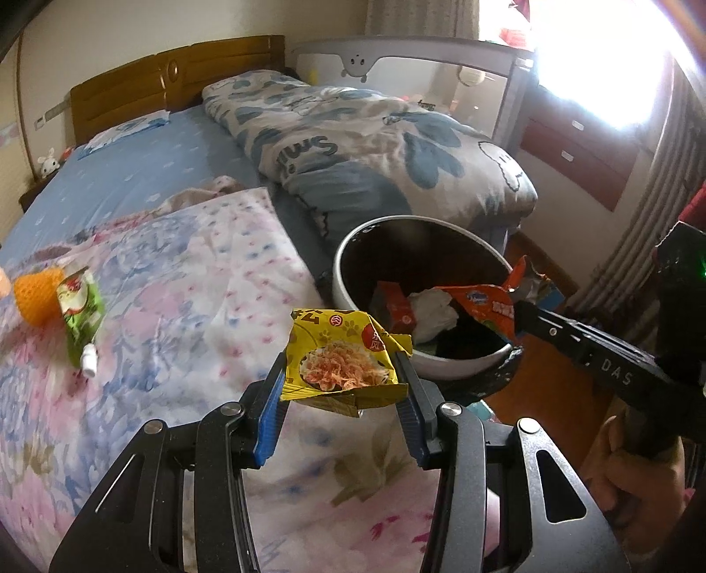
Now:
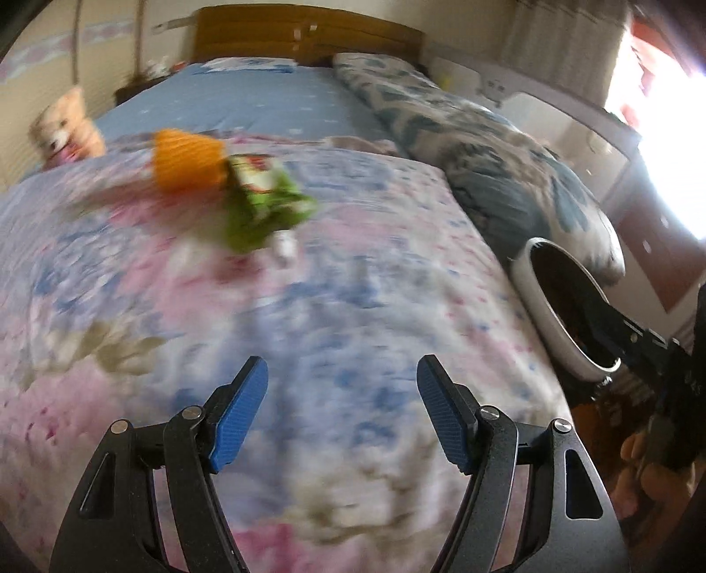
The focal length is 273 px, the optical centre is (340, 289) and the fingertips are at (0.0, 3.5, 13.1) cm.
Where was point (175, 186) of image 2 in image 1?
[40, 321]
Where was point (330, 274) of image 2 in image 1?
[126, 367]
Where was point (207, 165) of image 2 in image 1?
[50, 298]
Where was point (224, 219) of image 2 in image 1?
[66, 341]
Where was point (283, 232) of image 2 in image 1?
[86, 347]
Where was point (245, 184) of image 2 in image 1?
[65, 311]
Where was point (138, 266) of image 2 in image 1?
[34, 395]
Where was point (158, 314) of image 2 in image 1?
[48, 429]
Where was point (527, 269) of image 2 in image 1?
[337, 270]
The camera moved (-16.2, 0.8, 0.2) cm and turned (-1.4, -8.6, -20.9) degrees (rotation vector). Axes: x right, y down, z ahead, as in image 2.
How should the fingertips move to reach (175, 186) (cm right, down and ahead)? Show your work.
Same point in image 1: (40, 321)
Lens distortion: too large to triangulate
Depth by eye ≈ 22.4 cm
Right of the camera ≈ -16.6 cm
Down from the camera ≈ -10.4 cm
From the fingertips = (right, down, depth) - fingertips = (-16.6, -10.4, 22.4) - (0.0, 3.5, 13.1) = (-16.6, -13.9, 9.3) cm
Between the fingers? no
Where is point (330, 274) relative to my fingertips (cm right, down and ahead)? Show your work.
Same point in image 1: (126, 367)
Lens distortion: too large to triangulate
Depth by eye ≈ 20.2 cm
Right of the camera = (x - centre x) × depth / focal length = (330 - 340) × 20.2 / 273 = -0.7 cm
Down from the camera = (y - centre y) × depth / focal length = (274 - 289) × 20.2 / 273 = -1.1 cm
From the fingertips = (right, down, depth) - fingertips = (-0.7, -1.1, 20.2) - (0.0, 3.5, 13.1) = (-0.7, -4.6, 7.1) cm
Between the fingers? no
